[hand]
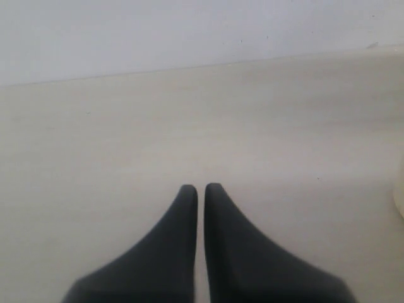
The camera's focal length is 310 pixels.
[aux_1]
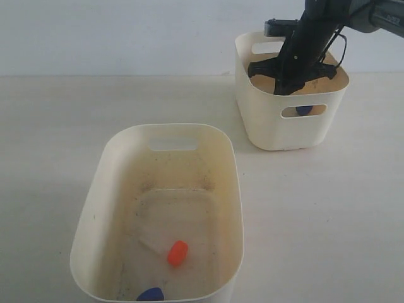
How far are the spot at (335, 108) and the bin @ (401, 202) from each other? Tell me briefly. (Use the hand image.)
Close to 20 cm.
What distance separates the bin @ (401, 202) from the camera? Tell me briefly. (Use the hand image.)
31 cm, roughly.
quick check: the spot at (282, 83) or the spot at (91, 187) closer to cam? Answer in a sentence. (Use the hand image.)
The spot at (91, 187) is nearer the lens.
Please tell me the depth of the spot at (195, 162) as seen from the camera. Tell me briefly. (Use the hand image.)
Depth: 42 cm.
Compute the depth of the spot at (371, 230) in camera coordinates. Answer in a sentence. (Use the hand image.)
I'd say 30 cm.
